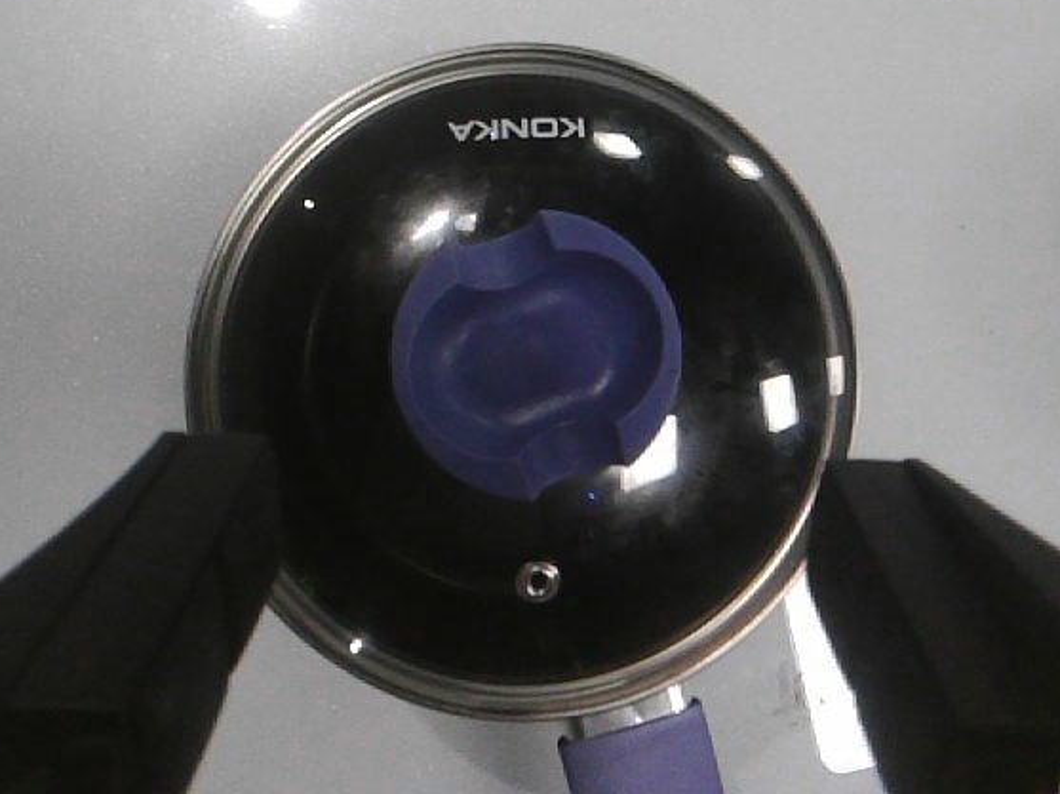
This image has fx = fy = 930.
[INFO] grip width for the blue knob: 6 centimeters.
